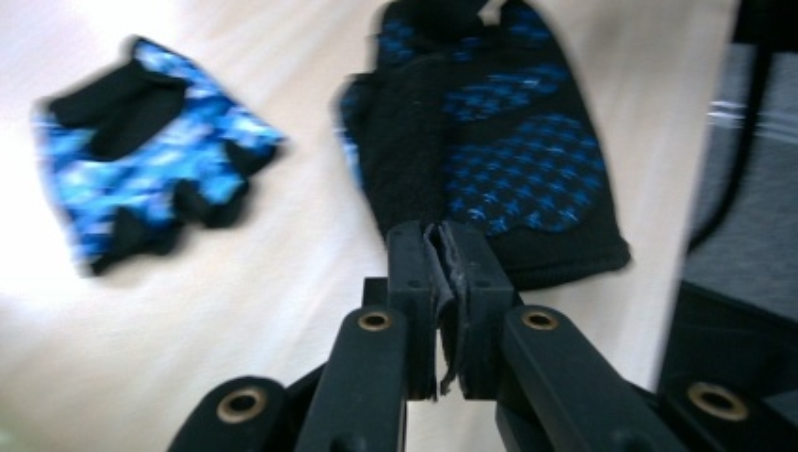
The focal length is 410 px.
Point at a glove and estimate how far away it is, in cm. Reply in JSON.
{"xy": [153, 145], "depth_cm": 17.6}
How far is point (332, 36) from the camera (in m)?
0.225
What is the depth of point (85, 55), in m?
0.237
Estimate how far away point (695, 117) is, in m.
0.172
